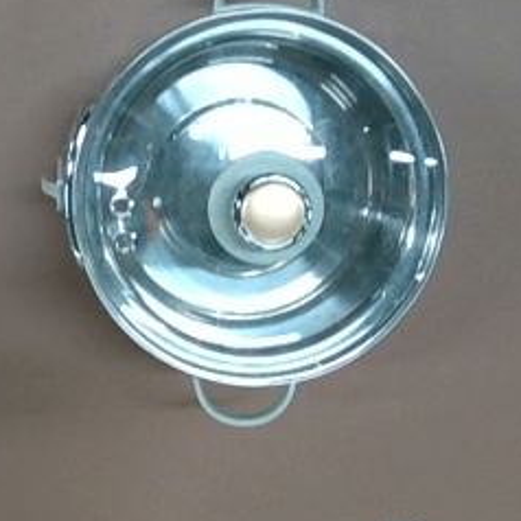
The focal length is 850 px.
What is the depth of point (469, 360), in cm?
69.9
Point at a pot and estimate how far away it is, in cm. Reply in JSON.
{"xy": [259, 222], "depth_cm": 48.9}
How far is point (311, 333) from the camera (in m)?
0.584
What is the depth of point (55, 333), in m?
0.678
